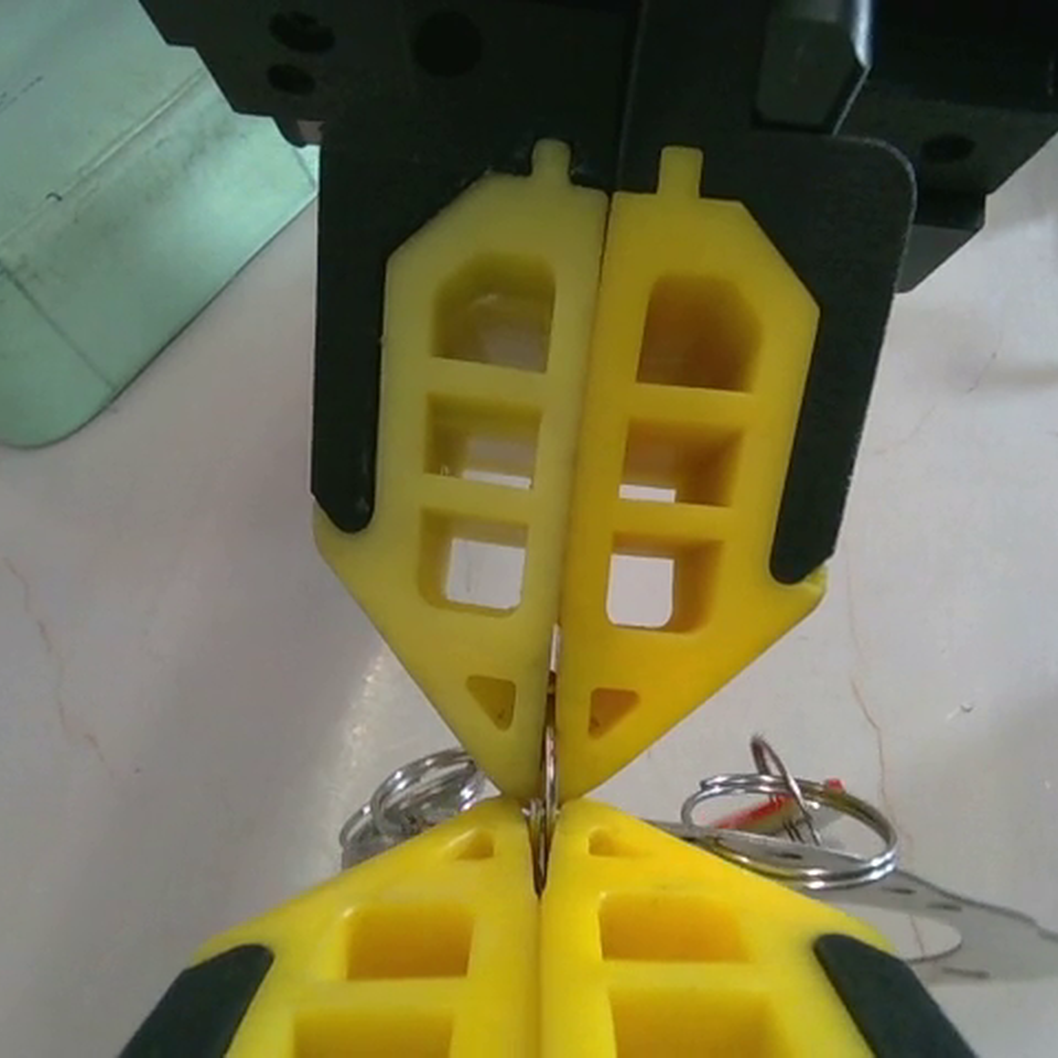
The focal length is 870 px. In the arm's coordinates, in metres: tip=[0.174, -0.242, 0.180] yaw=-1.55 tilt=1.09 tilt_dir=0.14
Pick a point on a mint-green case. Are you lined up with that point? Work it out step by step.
Mint-green case: pixel (47, 188)
Spot straight below the gripper: (694, 1021)
Error right in the image: about -0.232 m
Error up in the image: about 0.312 m
Image right, in the arm's axes = (cos(yaw), sin(yaw)) = (cos(-1.55), sin(-1.55)) = (0.021, -1.000)
Image up, in the arm's axes = (-sin(yaw), cos(yaw)) = (1.000, 0.021)
Move = error right * image right + error up * image up = -0.232 * (0.021, -1.000) + 0.312 * (1.000, 0.021) = (0.307, 0.239) m
Target = tip + move = (0.174, -0.242) + (0.307, 0.239) = (0.481, -0.003) m
Distance to move = sqrt(0.307^2 + 0.239^2) = 0.389 m
Lined up (within 0.02 m)? 0.389 >= 0.02, so no
